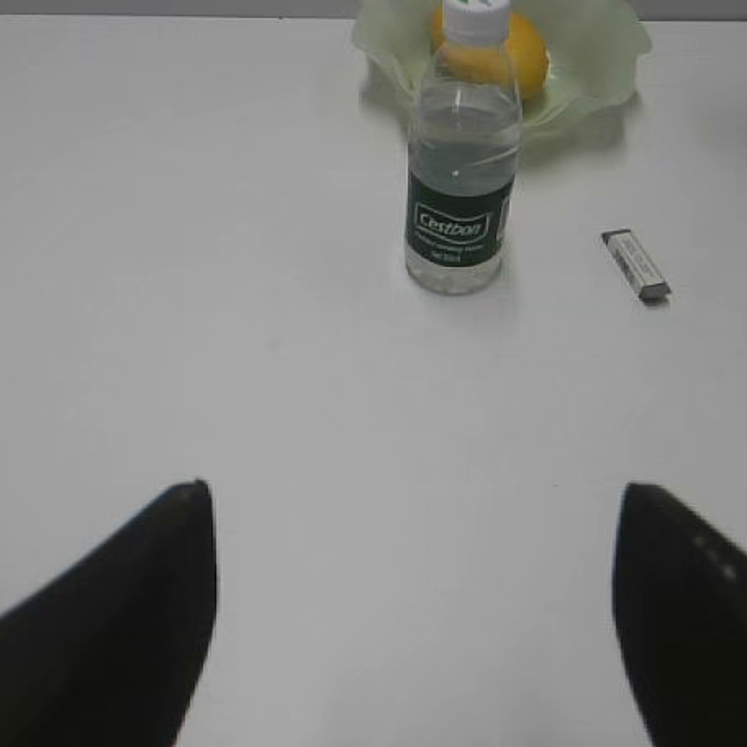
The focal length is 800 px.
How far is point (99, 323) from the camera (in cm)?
45.5
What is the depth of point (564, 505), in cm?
38.9
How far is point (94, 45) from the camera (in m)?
0.64
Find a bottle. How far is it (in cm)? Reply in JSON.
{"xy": [466, 131], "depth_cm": 40.0}
